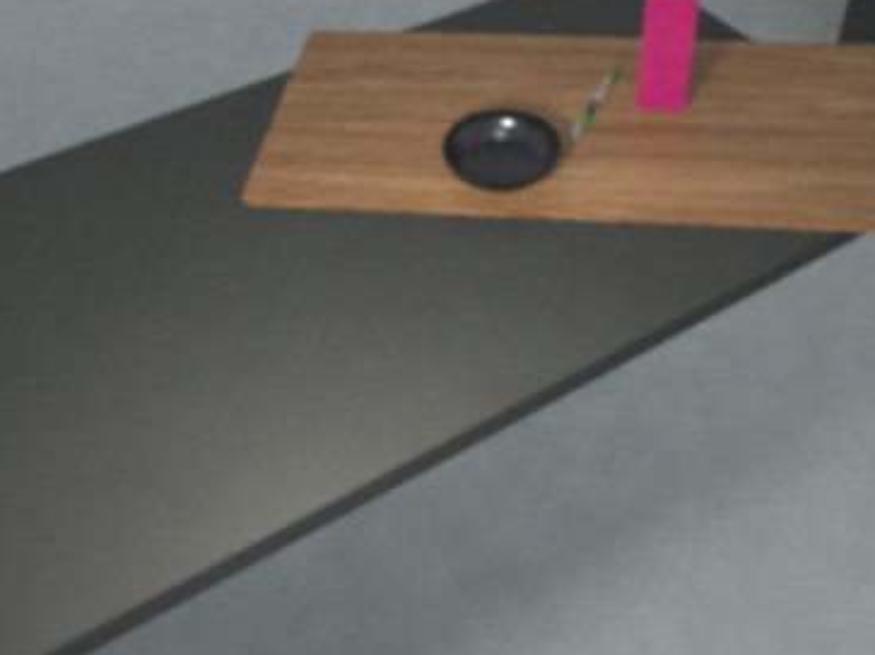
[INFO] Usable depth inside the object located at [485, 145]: 2.4 centimetres
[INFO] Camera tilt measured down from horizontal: 48 deg
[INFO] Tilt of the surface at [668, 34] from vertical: 0 deg
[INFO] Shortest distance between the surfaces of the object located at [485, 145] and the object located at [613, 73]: 2.6 centimetres
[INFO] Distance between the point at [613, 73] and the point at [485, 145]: 17.0 centimetres
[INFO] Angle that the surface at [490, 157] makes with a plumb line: 90 deg
